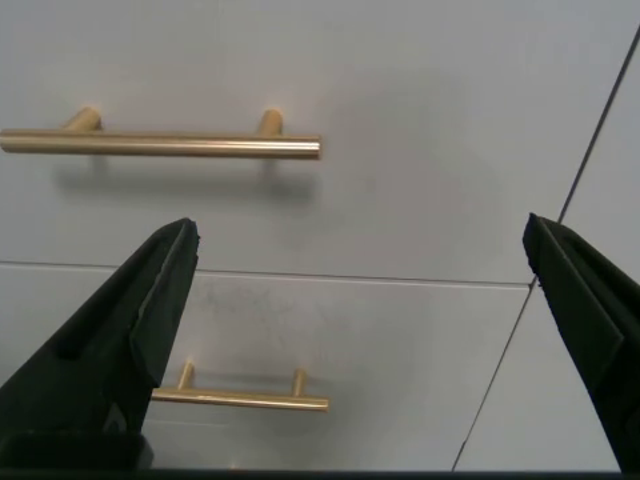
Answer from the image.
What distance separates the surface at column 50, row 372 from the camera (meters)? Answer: roughly 0.072 m
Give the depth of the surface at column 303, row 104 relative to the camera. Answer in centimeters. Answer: roughly 21.6 cm
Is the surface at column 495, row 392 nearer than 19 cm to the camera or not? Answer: no
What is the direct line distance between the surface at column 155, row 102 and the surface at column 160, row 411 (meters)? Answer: roughly 0.356 m
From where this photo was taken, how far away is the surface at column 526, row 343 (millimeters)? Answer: roughly 347 mm
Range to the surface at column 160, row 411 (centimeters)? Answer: roughly 46.0 cm
